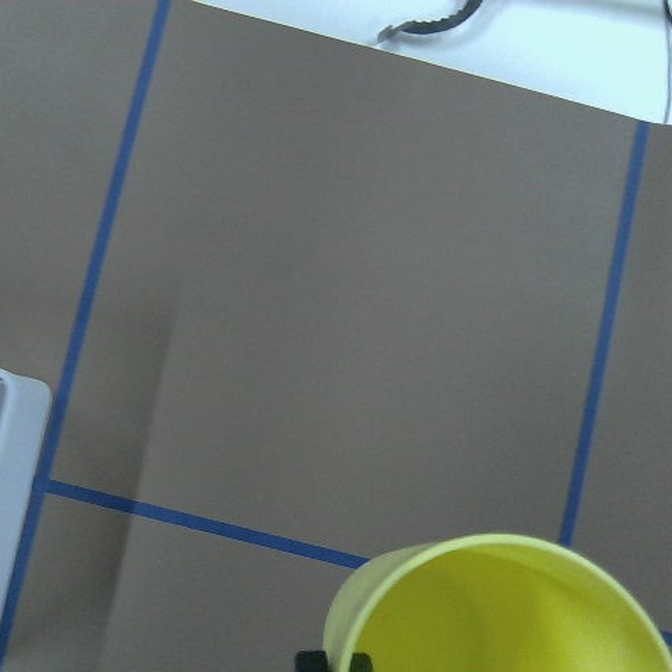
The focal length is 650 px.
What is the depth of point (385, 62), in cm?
52.7
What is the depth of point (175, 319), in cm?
50.6
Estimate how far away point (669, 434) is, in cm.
51.1
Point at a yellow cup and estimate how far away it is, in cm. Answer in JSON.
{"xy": [483, 602], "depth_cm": 21.7}
